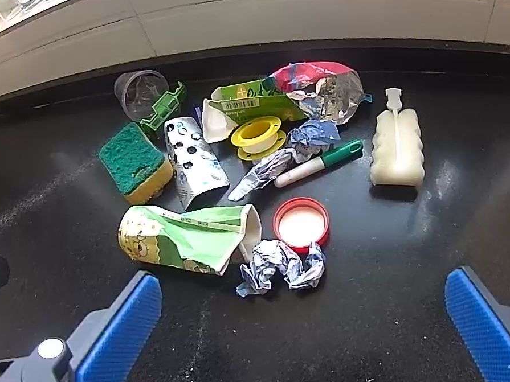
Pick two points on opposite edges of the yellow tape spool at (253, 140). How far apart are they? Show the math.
True size ≈ 4.9 cm
Edge pixels: (237, 148), (280, 127)
Apparent size = sqrt((280 - 237)^2 + (148 - 127)^2) = 48 px
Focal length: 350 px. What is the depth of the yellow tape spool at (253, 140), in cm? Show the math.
Depth = focal length * true size / apparent size = 350 * 4.9 / 48 = 35.7 cm
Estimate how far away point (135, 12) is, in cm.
37.8
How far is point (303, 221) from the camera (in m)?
0.326
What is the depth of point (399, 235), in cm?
31.7
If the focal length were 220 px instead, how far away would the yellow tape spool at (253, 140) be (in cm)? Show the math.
Depth = focal length * true size / apparent size = 220 * 4.9 / 48 = 22.5 cm
